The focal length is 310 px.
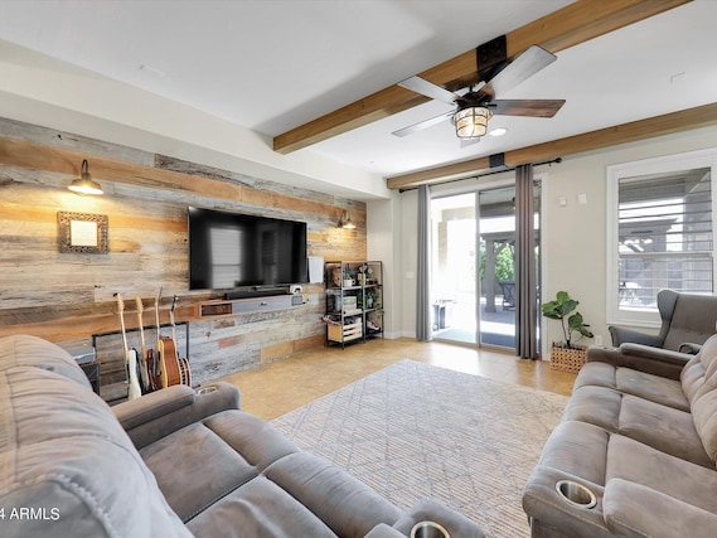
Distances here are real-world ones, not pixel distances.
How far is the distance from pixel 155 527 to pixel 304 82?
9.26ft

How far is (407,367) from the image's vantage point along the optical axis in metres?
3.93

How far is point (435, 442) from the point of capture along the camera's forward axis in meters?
2.29

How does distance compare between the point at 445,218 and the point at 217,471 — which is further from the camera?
the point at 445,218

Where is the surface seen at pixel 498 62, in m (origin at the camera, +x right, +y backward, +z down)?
(0.93, -2.01, -1.36)

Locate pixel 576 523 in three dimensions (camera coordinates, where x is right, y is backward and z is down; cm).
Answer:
(66, -90, 77)

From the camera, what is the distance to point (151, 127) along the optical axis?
109 inches

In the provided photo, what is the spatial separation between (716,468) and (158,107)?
13.9ft

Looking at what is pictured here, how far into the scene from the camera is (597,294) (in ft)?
12.2

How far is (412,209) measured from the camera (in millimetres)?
5513

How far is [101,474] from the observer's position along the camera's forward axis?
471mm

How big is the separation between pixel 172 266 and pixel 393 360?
2.90m

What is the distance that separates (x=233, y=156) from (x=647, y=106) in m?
4.10

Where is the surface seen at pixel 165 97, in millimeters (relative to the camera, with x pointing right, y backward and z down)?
(-1674, -2827, -1499)

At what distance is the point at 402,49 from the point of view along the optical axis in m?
2.16

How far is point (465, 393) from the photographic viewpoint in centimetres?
309

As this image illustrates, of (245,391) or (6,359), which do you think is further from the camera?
(245,391)

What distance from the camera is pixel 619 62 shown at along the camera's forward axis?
2216 mm

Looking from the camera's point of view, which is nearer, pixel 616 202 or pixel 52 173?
pixel 52 173

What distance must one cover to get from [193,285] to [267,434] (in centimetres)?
246

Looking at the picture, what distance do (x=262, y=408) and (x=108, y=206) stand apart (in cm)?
237

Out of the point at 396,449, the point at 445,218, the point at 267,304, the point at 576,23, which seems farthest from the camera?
the point at 445,218

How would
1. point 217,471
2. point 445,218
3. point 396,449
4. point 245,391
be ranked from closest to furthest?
1. point 217,471
2. point 396,449
3. point 245,391
4. point 445,218
